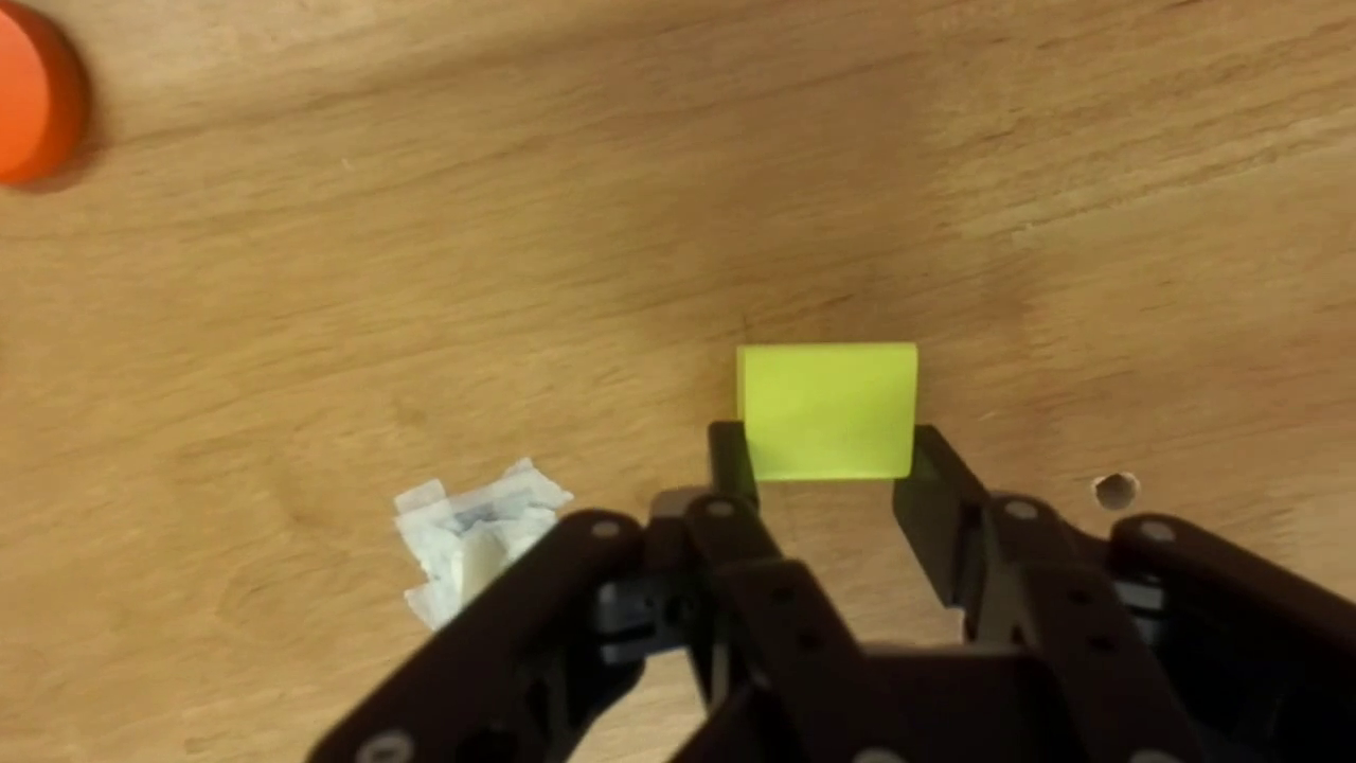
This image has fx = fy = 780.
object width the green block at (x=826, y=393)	3.6 centimeters.
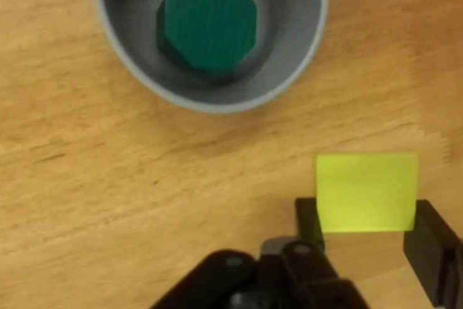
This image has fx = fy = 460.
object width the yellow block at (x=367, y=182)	3.3 centimeters.
